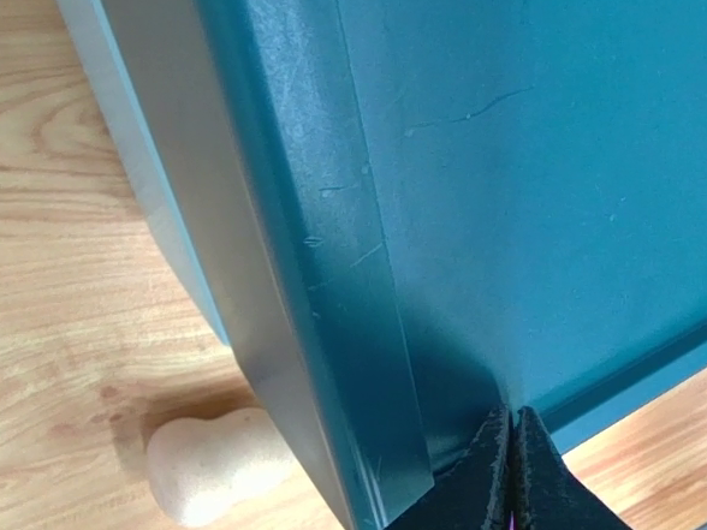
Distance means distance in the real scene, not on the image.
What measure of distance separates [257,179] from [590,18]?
0.055 meters

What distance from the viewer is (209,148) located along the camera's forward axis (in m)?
0.117

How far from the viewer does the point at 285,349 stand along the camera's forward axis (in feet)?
0.418

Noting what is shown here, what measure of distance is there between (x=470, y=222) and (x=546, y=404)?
48mm

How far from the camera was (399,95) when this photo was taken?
0.350 ft

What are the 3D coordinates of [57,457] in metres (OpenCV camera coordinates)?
(-0.101, 0.068, 0.294)

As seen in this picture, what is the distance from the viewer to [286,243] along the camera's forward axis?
10.7 centimetres

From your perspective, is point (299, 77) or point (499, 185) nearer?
point (299, 77)

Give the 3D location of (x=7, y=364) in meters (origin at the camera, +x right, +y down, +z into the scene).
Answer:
(-0.108, 0.033, 0.274)

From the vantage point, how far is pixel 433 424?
0.136m

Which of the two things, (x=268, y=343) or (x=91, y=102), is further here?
(x=91, y=102)

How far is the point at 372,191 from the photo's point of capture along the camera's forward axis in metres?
0.110

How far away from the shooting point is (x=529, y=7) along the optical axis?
11.0 centimetres

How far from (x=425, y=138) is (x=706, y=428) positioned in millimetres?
470

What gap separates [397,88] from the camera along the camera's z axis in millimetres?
106

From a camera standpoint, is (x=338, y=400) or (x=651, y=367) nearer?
(x=338, y=400)

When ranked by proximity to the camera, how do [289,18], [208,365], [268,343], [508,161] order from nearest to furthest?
[289,18], [508,161], [268,343], [208,365]

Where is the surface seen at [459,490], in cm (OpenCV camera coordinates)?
(1.4, 2.9, 9.8)

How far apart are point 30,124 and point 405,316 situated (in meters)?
0.164

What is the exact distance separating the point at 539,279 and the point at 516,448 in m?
0.032

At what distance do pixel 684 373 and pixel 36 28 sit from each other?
0.194m

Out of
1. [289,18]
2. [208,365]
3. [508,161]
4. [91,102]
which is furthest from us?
[208,365]

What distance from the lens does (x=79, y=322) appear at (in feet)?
0.911
